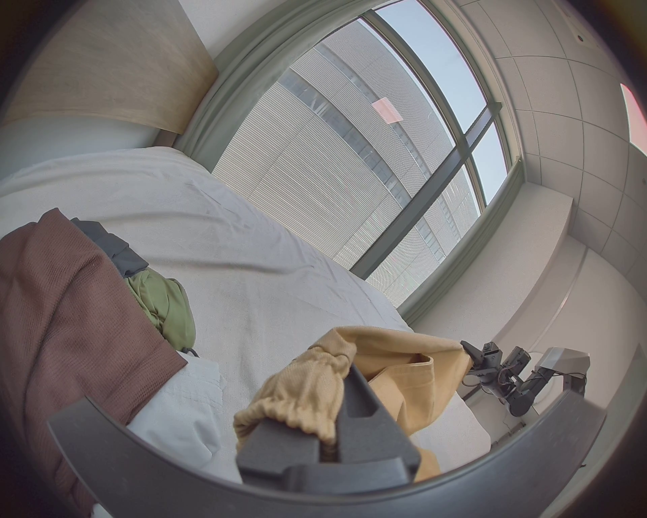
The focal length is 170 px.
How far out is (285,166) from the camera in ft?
3.260

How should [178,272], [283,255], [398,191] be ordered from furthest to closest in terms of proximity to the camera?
[398,191]
[283,255]
[178,272]

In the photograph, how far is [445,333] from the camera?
1.534m

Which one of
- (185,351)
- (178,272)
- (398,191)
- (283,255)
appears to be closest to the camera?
(185,351)

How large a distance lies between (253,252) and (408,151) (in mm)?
1368

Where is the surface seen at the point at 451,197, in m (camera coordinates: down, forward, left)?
(-0.597, 1.373, -1.234)

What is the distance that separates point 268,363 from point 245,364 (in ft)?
0.140

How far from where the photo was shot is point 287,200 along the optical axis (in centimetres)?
108.7

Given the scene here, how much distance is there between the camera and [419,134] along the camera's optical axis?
1.086 meters

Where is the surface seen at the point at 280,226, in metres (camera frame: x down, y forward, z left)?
(-0.189, 0.957, 0.238)

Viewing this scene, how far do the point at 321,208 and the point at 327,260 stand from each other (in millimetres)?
368

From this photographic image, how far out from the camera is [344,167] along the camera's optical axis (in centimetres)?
109.8

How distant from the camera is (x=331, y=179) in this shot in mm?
1112

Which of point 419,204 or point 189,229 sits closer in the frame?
point 189,229

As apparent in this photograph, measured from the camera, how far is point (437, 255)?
5.366ft

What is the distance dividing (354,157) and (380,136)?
10.66 inches

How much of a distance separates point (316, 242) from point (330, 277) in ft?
1.604

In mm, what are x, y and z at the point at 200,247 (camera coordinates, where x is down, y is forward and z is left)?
(-29, 337, 272)

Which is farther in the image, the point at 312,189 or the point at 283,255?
the point at 312,189

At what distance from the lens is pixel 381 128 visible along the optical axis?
40.03 inches

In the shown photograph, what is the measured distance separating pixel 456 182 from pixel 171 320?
6.667ft

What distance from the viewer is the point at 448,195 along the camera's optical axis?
135.0cm
